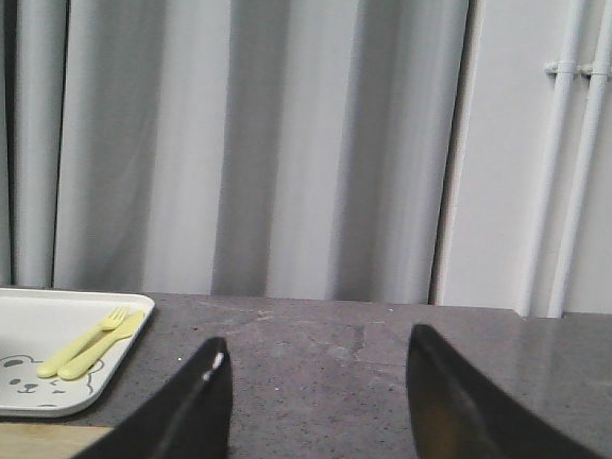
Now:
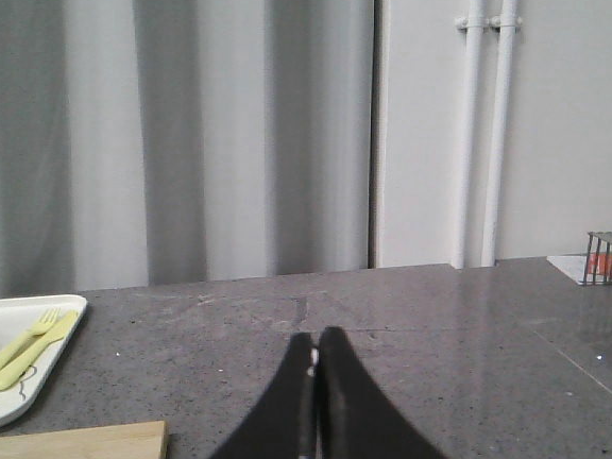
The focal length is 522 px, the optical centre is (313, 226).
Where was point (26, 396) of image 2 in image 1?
[93, 389]
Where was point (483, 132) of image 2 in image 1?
[564, 179]
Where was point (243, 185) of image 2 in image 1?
[312, 207]
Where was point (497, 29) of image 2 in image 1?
[588, 76]
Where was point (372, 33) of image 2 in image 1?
[458, 71]
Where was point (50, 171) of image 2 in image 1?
[134, 176]
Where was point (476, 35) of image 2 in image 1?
[566, 81]
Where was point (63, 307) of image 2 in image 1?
[131, 306]
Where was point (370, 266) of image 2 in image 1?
[430, 302]
